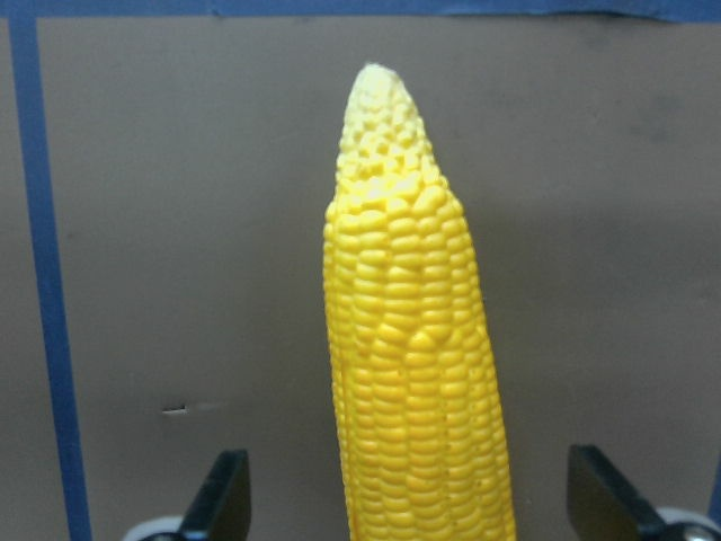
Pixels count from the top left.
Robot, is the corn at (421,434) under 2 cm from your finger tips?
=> no
